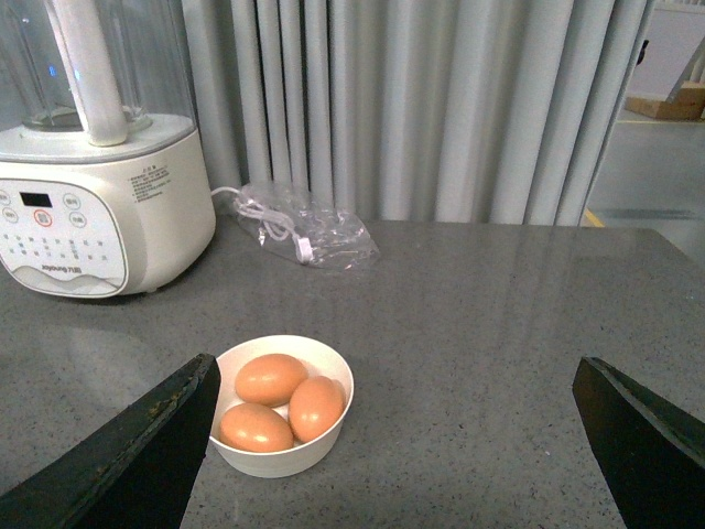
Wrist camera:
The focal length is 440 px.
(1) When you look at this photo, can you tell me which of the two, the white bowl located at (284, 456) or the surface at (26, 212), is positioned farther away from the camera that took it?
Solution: surface at (26, 212)
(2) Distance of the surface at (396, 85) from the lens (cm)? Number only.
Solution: 62.9
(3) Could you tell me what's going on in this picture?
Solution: A robot's gripper jaws reach over a dark speckled tabletop that holds a small bowl of brown eggs, a white kitchen appliance and a bagged power cord, with grey curtains behind.
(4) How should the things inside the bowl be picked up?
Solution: Gently, with a light grip.
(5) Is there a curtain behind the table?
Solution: Yes, a grey one.
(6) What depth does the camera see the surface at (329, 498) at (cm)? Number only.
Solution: 30.3
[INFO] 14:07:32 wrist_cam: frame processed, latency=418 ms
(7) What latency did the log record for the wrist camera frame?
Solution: 418 ms
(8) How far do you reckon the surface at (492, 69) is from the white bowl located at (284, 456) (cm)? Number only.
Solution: 56.0
